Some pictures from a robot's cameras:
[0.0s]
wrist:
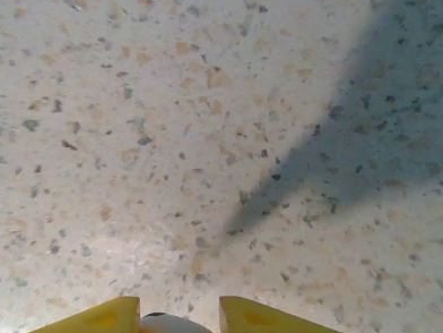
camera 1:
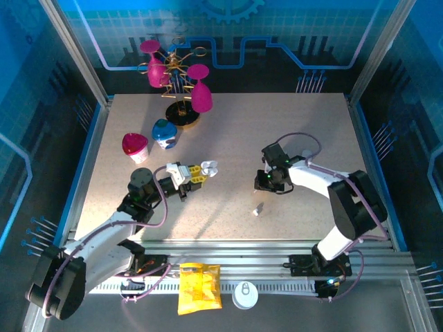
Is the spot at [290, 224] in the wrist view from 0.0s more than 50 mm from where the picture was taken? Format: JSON {"estimate": true}
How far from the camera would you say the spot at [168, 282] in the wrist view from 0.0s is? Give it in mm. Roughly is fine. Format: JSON {"estimate_mm": 112}
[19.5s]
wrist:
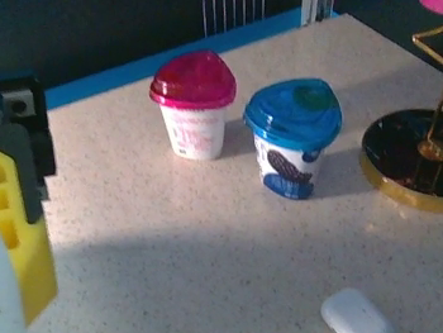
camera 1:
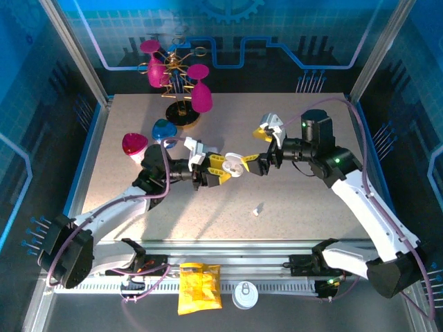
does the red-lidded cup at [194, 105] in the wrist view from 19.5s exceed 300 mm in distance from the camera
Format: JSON {"estimate": true}
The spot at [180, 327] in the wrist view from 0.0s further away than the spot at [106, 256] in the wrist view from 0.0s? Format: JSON {"estimate": false}
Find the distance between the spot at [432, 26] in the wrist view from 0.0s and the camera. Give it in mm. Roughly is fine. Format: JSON {"estimate_mm": 83}
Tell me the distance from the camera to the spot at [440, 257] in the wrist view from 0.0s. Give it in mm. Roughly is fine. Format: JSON {"estimate_mm": 94}
